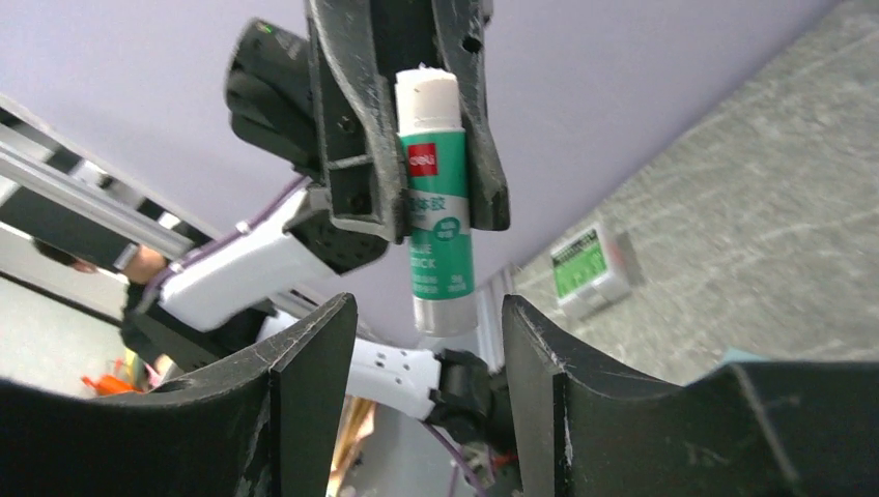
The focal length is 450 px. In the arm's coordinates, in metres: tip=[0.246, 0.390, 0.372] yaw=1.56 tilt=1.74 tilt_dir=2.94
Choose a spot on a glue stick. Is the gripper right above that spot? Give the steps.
Glue stick: pixel (435, 207)
Going straight down, the gripper lands: below the image
Offset right in the image ~ 0.030 m
Offset up in the image ~ -0.002 m
Image right, in the arm's axes = (cos(yaw), sin(yaw)) = (cos(1.56), sin(1.56)) = (0.011, 1.000)
Image up, in the arm's axes = (-sin(yaw), cos(yaw)) = (-1.000, 0.011)
Move = offset right * image right + offset up * image up = 0.030 * (0.011, 1.000) + (-0.002) * (-1.000, 0.011) = (0.002, 0.030) m
Goal = tip + move = (0.246, 0.390) + (0.002, 0.030) = (0.248, 0.420) m
Length of the move = sqrt(0.002**2 + 0.030**2) = 0.030 m
Lined up (within 0.02 m)? 0.030 >= 0.02, so no
